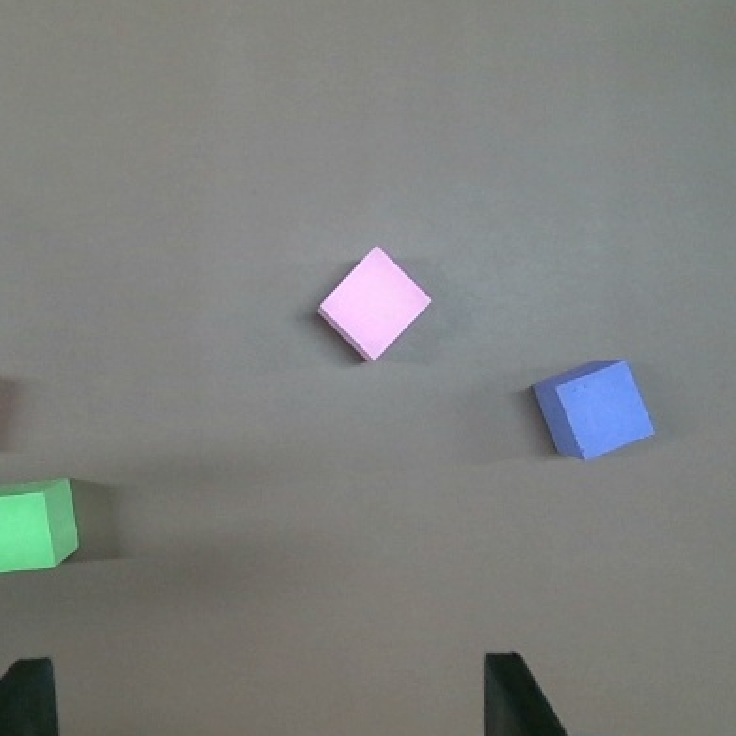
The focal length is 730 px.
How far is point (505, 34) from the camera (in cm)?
58.6
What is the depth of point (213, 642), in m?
0.616
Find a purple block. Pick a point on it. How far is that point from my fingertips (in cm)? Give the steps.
Where the fingertips would meet: pixel (273, 665), depth: about 16.4 cm
Purple block: pixel (593, 411), depth: about 54.6 cm
Forward = object depth - fingertip depth = 54.6 - 16.4 = 38.2 cm
Right of the fingertips: about 21.6 cm
Down from the fingertips: about -5.1 cm
Total distance = sqrt(forward^2 + right^2 + down^2) = sqrt(38.2^2 + 21.6^2 + (-5.1)^2) = 44.2 cm
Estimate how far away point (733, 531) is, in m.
0.613
